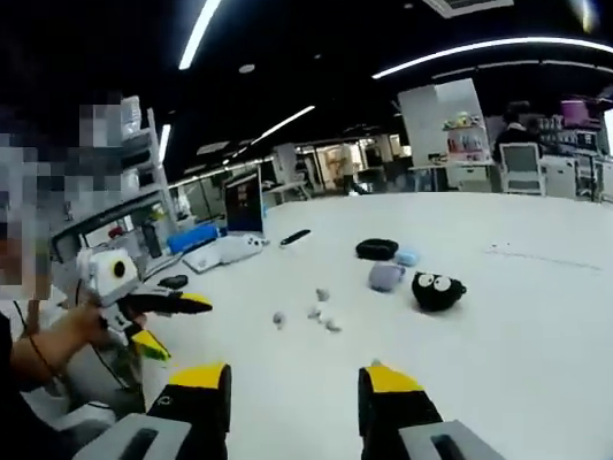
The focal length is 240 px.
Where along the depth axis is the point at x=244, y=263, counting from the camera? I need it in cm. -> 64.0 cm
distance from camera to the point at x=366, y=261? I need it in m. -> 0.462 m
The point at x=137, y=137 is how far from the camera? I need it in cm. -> 169.6 cm
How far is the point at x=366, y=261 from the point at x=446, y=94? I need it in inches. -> 159.1 in
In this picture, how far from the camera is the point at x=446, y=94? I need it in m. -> 2.998 m
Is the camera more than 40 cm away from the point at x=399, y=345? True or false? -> false
